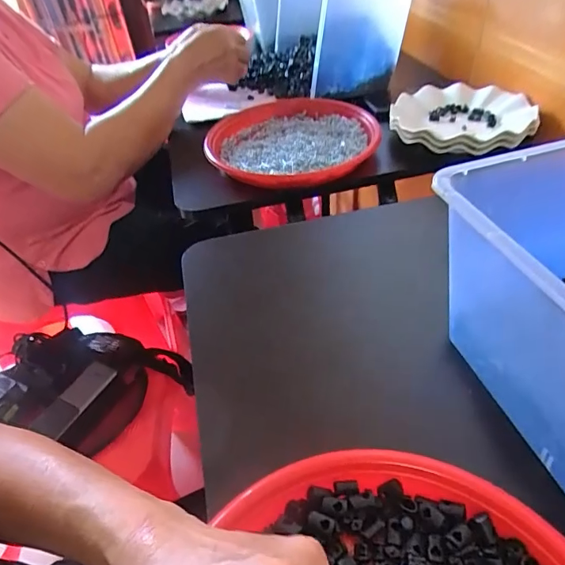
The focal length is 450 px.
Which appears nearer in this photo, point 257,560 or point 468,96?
point 257,560

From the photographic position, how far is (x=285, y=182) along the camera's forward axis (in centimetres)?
56.5

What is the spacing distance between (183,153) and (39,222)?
9.63 inches

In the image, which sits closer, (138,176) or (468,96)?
(468,96)

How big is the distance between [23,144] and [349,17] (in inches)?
19.30

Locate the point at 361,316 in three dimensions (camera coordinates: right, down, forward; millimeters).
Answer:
(99, 43, 574)

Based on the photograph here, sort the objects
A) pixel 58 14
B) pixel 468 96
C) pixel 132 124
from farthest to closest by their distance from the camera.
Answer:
pixel 58 14 > pixel 468 96 > pixel 132 124

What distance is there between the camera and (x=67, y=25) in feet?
6.67

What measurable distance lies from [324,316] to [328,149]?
23.0 cm

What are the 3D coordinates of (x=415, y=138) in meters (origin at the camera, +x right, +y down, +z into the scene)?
(0.175, -0.191, 0.602)

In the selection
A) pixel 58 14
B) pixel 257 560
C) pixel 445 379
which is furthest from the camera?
pixel 58 14

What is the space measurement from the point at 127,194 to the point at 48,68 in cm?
24.9

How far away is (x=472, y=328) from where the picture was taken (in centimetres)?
35.1

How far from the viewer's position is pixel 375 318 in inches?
22.45

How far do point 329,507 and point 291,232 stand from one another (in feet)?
1.05

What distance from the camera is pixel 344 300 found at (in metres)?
0.57

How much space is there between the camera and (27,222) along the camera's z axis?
0.70 m

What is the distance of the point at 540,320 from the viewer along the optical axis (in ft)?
0.82

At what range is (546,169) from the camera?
32.9cm

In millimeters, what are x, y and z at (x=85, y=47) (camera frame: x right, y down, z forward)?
(-896, -1068, 2064)

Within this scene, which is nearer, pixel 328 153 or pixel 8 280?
pixel 328 153

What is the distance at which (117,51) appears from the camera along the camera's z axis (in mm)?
2013

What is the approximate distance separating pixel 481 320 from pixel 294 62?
707 millimetres
